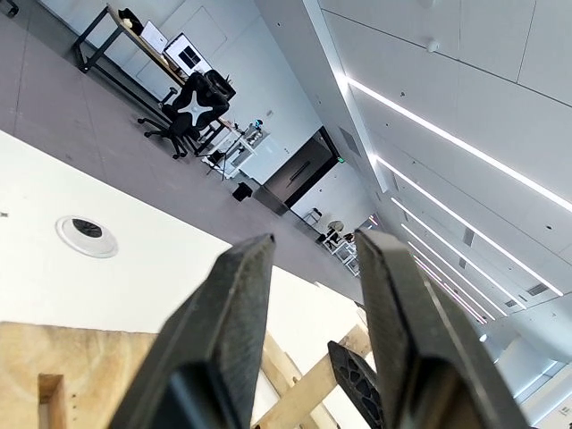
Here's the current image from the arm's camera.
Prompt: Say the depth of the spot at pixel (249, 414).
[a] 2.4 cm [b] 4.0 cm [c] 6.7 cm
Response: c

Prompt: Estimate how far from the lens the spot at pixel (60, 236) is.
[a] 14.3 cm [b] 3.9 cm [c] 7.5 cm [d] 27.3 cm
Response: d

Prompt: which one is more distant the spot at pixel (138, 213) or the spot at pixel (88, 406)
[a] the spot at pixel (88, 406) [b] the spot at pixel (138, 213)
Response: b

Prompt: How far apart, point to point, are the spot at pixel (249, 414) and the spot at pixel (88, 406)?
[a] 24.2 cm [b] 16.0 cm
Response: b

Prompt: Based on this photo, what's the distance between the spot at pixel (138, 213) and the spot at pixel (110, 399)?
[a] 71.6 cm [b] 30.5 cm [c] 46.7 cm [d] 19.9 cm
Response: b

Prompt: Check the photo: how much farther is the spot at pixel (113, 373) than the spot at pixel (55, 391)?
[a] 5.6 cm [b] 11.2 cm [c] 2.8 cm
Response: c

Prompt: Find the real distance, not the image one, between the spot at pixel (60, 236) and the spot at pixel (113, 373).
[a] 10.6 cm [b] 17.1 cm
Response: b

